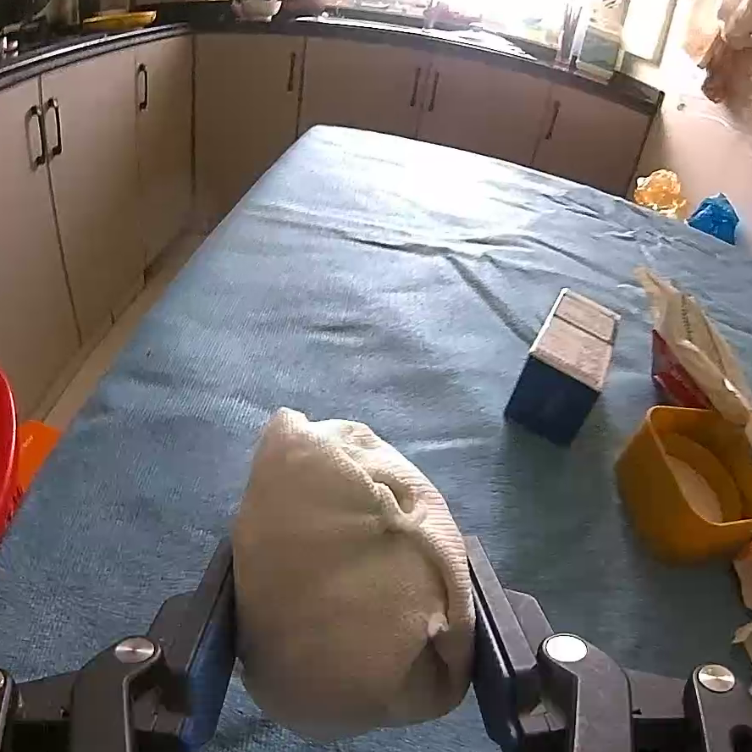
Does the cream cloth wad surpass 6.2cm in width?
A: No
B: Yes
A
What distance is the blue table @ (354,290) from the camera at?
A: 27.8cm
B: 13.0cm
A
